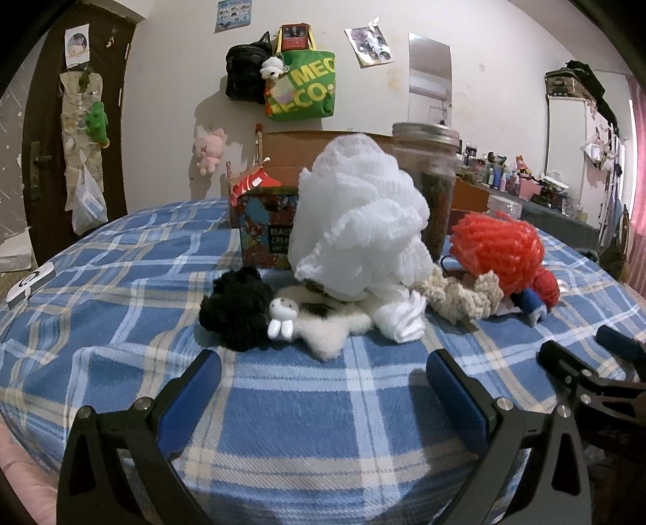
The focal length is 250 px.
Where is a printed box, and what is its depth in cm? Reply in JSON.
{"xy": [268, 230], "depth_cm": 17.5}
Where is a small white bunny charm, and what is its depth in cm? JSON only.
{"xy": [282, 318], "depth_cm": 12.2}
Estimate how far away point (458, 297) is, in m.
0.133
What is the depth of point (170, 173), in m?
1.150
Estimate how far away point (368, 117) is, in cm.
111.4
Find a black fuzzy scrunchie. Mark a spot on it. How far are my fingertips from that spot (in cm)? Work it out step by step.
Where the fingertips would meet: at (323, 345), depth ≈ 13.1 cm
Black fuzzy scrunchie: at (236, 309), depth ≈ 11.0 cm
Ahead = object depth - fingertip depth = 11.0 - 13.1 = -2.1 cm
Right of the fingertips ≈ -4.0 cm
Down from the fingertips ≈ -2.1 cm
Total distance = √(ahead² + right² + down²) = √((-2.1)² + (-4.0)² + (-2.1)²) = 5.0 cm
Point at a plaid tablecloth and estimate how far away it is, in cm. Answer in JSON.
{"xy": [282, 423], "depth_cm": 8.6}
